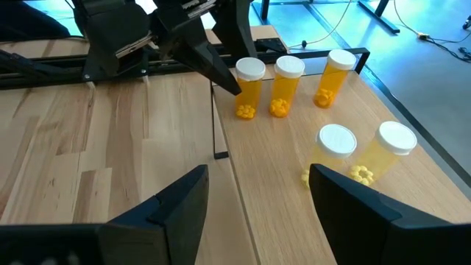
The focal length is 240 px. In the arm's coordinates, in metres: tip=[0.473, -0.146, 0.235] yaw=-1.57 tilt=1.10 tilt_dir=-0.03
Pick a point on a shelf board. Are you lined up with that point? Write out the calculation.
Shelf board: pixel (254, 151)
Where the gripper would land if lowered vertically: below the image
Error right in the image ≈ 0.008 m
Error up in the image ≈ 0.082 m
Image right, in the arm's axes = (cos(yaw), sin(yaw)) = (cos(-1.57), sin(-1.57)) = (0.001, -1.000)
Image up, in the arm's axes = (-sin(yaw), cos(yaw)) = (1.000, 0.001)
Move = error right · image right + error up · image up = 0.008 · (0.001, -1.000) + 0.082 · (1.000, 0.001) = (0.082, -0.008) m
Goal = tip + move = (0.473, -0.146) + (0.082, -0.008) = (0.555, -0.154) m
Length of the move = √(0.082² + (-0.008)²) = 0.082 m
Lined up (within 0.02 m)? 0.082 ≥ 0.02, so no
